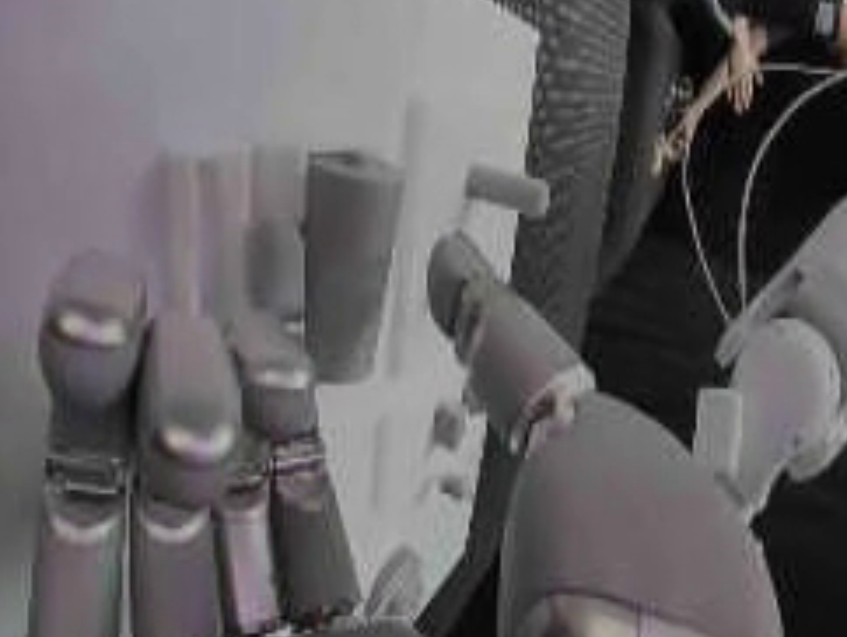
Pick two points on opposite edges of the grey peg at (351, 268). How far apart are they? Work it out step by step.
Actual size ~ 2.7 cm
Endpoints: (306, 265), (390, 271)
Size in the image = sqrt((390 - 306)**2 + (271 - 265)**2) = 84 px
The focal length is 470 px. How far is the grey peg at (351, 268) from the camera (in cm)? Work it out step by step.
Depth = focal length * actual size / size in the image = 470 * 2.7 / 84 = 15.1 cm
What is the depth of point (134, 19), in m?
0.096
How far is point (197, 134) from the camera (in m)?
0.119
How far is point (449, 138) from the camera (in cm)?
22.0
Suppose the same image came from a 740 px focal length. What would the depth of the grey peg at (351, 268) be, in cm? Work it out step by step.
Depth = focal length * actual size / size in the image = 740 * 2.7 / 84 = 23.8 cm
